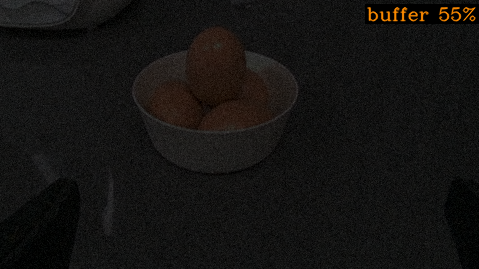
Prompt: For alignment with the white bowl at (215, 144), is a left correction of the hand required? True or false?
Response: true

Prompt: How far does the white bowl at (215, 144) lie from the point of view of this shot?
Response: 29.0 cm.

